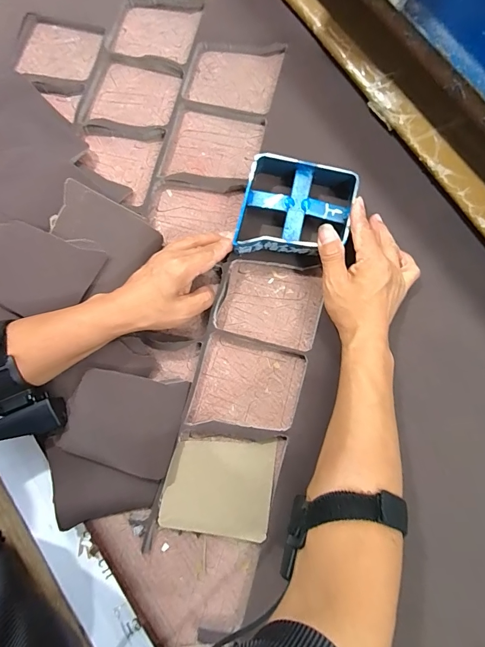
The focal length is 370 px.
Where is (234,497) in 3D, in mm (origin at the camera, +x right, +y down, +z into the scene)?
(-9, 181, 384)

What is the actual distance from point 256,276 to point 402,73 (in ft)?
0.94

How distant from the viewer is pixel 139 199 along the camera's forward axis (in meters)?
0.45

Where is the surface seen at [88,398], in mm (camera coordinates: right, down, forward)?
(-154, 75, 369)

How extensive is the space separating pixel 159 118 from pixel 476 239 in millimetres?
402

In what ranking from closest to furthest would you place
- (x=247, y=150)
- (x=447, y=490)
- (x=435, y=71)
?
(x=435, y=71), (x=447, y=490), (x=247, y=150)

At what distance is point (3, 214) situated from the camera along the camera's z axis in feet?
1.32

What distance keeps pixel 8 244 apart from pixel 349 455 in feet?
1.30

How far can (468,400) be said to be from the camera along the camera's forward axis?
1.295 ft

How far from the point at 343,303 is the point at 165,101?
346mm

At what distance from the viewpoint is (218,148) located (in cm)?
45.7

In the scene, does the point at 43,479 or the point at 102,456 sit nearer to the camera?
the point at 102,456

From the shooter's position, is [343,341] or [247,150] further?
[247,150]

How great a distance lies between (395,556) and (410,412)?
0.18 m

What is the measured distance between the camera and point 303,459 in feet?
1.25

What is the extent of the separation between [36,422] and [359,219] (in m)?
0.37

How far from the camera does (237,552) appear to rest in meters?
0.38

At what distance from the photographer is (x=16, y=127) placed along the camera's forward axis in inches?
17.51

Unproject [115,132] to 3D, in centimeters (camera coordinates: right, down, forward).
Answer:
(-15.7, -23.6, 45.8)

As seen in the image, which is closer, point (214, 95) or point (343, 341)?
point (343, 341)

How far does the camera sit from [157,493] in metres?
0.38

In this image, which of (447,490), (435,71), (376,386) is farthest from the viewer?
(447,490)

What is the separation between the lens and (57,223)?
1.343ft
